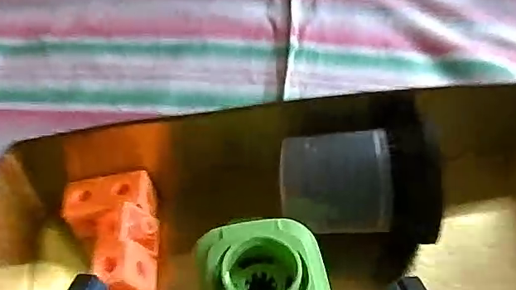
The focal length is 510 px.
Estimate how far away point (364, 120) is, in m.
0.22
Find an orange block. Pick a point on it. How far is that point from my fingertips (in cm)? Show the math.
Where the fingertips would meet: pixel (244, 278), depth ≈ 13.1 cm
Orange block: pixel (85, 201), depth ≈ 22.2 cm
Ahead = object depth − fingertip depth = 22.2 − 13.1 = 9.1 cm
Right of the fingertips ≈ -7.2 cm
Down from the fingertips ≈ -1.0 cm
Total distance = √(ahead² + right² + down²) = √(9.1² + (-7.2)² + (-1.0)²) = 11.6 cm
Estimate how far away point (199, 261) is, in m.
0.18
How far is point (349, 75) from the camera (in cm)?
29.8
